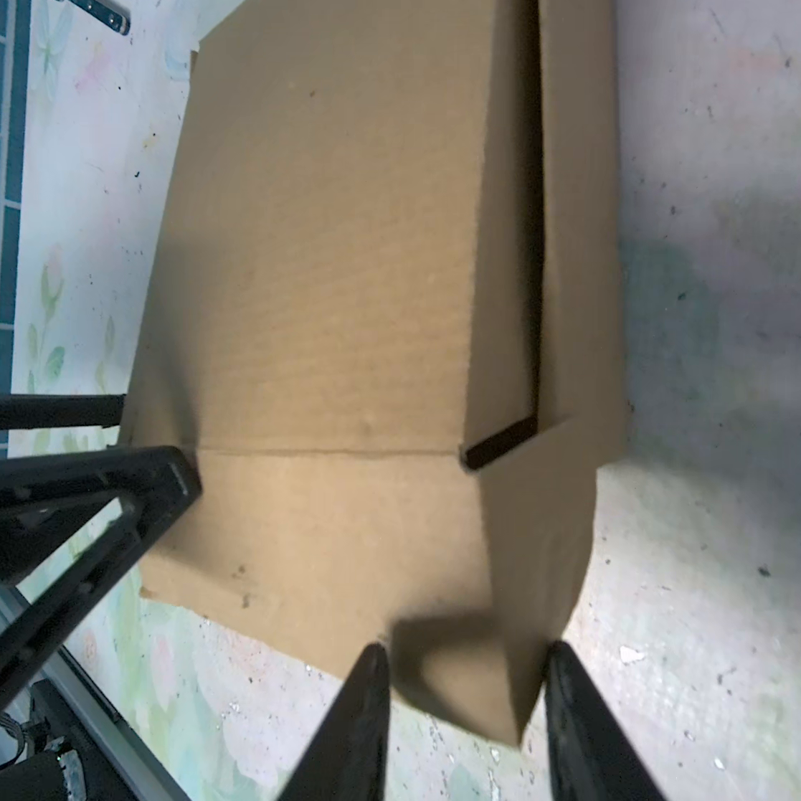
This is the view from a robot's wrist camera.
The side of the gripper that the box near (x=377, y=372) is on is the left.
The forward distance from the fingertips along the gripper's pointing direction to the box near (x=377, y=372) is 1 in.
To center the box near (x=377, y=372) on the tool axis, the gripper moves 1 in to the left and 2 in up.
